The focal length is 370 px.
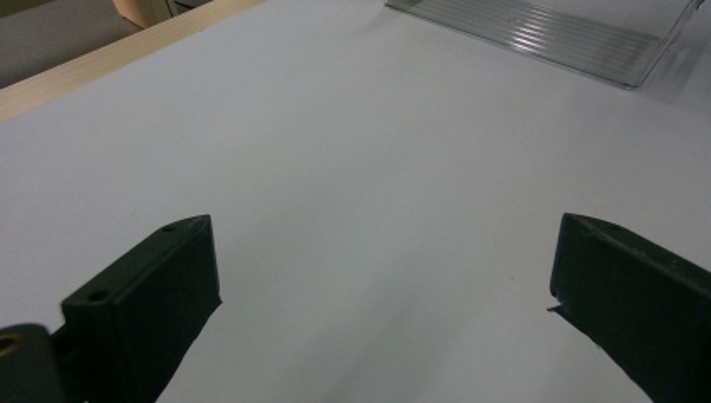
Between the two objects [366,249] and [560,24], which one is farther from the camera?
[560,24]

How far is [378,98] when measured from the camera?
0.290 metres

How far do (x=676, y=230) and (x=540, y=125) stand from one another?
0.348 ft

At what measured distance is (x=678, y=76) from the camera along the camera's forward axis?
0.301 metres

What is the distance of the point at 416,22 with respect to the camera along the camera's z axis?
36.5cm

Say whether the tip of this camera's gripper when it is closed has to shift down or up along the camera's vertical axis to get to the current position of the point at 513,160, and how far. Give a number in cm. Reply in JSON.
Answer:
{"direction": "up", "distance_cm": 3.6}

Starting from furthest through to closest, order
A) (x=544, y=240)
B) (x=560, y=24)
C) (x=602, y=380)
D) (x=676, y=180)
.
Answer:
(x=560, y=24) > (x=676, y=180) > (x=544, y=240) > (x=602, y=380)

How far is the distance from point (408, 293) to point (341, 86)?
185mm

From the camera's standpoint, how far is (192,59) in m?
0.328

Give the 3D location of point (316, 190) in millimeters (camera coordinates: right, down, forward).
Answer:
(-25, -7, 231)

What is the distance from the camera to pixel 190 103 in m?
0.288

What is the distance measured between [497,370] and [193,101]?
0.912 ft

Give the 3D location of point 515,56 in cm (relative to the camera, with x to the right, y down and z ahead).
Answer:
(14.4, -13.1, 32.6)

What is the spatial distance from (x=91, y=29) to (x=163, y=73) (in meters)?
1.834

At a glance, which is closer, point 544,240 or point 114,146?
point 544,240

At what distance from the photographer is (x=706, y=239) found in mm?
206

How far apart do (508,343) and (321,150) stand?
0.163 meters

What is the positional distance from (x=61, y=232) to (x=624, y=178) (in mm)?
350

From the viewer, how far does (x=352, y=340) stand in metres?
0.173

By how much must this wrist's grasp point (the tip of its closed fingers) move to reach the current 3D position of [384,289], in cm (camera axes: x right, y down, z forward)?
(0.6, 3.8, 7.6)

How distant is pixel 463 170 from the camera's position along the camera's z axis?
24.1 cm

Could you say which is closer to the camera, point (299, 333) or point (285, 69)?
point (299, 333)

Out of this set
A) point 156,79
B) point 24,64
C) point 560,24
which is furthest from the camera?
point 24,64

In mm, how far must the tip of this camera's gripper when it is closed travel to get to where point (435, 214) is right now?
112

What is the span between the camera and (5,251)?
0.667 ft

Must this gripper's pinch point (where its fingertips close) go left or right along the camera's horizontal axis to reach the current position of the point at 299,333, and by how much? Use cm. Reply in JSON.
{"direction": "left", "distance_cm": 3.7}

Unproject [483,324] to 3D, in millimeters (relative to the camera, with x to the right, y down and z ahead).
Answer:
(63, 60, 178)
